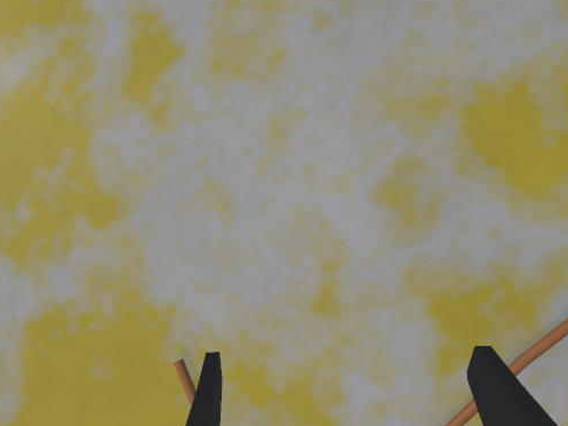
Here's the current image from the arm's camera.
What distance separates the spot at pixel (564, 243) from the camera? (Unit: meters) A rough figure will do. approximately 0.20 m
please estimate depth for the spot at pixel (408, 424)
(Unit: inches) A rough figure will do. approximately 8 in
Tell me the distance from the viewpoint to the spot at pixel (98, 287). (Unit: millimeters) approximately 228 mm
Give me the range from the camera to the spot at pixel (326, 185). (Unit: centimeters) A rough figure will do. approximately 21 cm
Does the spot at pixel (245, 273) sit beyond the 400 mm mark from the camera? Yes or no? no
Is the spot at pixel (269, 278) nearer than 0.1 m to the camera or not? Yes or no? no
